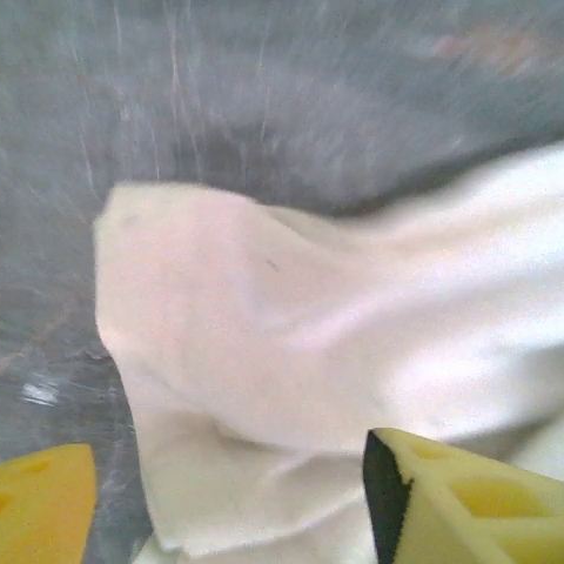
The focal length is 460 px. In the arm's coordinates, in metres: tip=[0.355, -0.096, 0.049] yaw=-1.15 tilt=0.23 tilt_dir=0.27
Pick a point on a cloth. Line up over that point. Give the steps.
Cloth: pixel (269, 334)
Where the gripper would land: (223, 388)
Offset right in the picture ~ 0.012 m
Offset up in the picture ~ 0.014 m
Picture right, in the arm's axes = (cos(yaw), sin(yaw)) = (cos(-1.15), sin(-1.15)) = (0.408, -0.913)
Picture up, in the arm's axes = (-sin(yaw), cos(yaw)) = (0.913, 0.408)
Move = offset right * picture right + offset up * picture up = 0.012 * (0.408, -0.913) + 0.014 * (0.913, 0.408) = (0.018, -0.005) m
New position = tip + move = (0.355, -0.096) + (0.018, -0.005) = (0.373, -0.101) m
Distance to move = sqrt(0.018**2 + (-0.005)**2) = 0.019 m
Lined up before moving (within 0.02 m)? 0.019 < 0.02, so yes
